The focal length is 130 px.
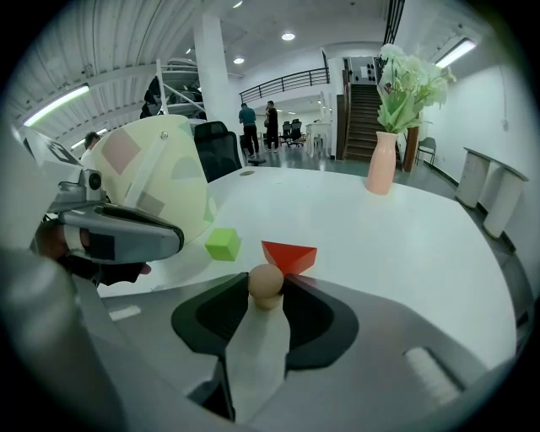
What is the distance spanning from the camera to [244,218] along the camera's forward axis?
219mm

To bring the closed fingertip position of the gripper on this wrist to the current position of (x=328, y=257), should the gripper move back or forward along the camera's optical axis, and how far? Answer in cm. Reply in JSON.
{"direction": "forward", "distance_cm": 2.6}

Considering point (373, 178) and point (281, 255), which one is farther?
point (373, 178)

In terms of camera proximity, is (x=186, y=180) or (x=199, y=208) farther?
(x=199, y=208)

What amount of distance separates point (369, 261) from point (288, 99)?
6.561 metres

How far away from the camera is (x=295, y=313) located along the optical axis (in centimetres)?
8.3

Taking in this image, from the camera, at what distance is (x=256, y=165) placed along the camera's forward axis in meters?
1.130

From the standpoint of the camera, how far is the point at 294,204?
0.777 ft

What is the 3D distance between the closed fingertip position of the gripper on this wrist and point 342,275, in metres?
0.084

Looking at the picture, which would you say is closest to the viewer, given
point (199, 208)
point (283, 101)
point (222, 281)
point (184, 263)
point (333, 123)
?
point (222, 281)

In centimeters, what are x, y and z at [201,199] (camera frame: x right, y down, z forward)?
(-11.0, -2.1, 19.4)

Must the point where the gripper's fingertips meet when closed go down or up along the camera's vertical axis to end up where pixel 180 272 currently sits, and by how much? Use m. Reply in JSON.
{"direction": "down", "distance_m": 0.025}

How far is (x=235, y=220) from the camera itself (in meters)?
0.218

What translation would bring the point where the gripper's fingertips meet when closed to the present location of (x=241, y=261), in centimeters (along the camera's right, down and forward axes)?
(-2.5, 0.5, 3.9)

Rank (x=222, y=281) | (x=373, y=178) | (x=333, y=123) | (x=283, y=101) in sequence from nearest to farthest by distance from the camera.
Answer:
(x=222, y=281), (x=373, y=178), (x=333, y=123), (x=283, y=101)

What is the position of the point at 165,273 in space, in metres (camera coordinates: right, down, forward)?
(-0.137, 0.082, 0.134)

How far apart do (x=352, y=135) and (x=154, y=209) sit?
344.2 centimetres

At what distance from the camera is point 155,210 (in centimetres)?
13.6

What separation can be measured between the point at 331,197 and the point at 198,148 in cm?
130.6

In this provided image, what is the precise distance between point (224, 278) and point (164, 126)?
7.35 inches

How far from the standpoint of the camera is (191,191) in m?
0.173

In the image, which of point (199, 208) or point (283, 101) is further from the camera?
point (283, 101)

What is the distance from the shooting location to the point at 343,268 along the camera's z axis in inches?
4.64

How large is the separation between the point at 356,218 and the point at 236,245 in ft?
0.606

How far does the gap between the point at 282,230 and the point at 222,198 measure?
19.2 centimetres

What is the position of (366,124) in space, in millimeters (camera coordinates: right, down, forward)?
(2305, -2068, 2204)

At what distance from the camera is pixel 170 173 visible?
0.139 m
